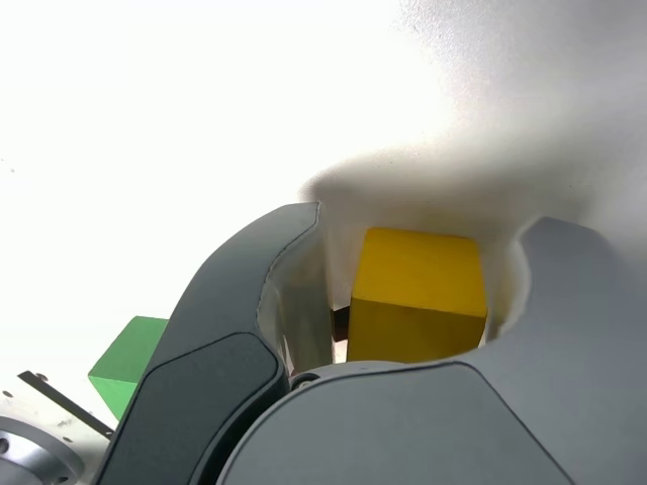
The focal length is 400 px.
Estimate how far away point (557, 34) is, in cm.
10.3
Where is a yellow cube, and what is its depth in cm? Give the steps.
Pixel: (417, 293)
Endpoints: (352, 293), (485, 300)
Span in pixels = √((485 − 352)² + (300 − 293)²) = 133 px
Physical span ≈ 4.0 cm
Distance from the camera = focal length × physical span ÷ span in pixels = 400 × 4.0 ÷ 133 = 12.0 cm
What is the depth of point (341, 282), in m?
0.169
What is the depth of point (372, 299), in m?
0.117
